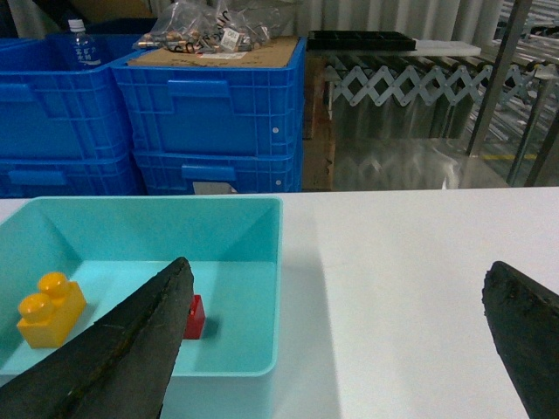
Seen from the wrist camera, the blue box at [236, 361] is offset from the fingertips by 6.0 centimetres left.
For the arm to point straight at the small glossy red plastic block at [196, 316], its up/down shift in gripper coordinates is 19.7 centimetres down.
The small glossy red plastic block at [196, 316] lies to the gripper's left.
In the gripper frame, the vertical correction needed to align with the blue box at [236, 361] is 22.9 centimetres down.
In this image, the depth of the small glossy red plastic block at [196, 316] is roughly 35.8 centimetres.
